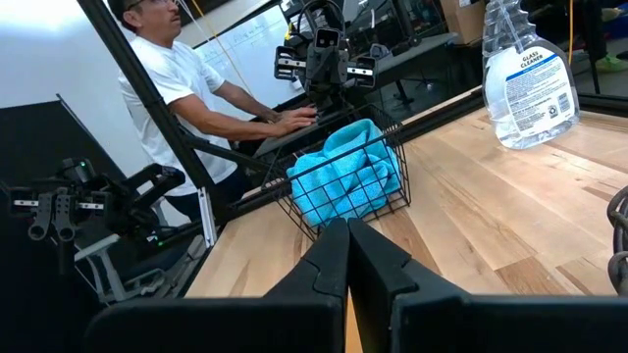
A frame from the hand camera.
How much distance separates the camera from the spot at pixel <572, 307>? 3.5 centimeters
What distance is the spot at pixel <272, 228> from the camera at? 65.4 centimeters
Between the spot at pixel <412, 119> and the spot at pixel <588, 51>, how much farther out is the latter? 191.6 centimeters
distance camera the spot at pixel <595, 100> 49.6 centimeters
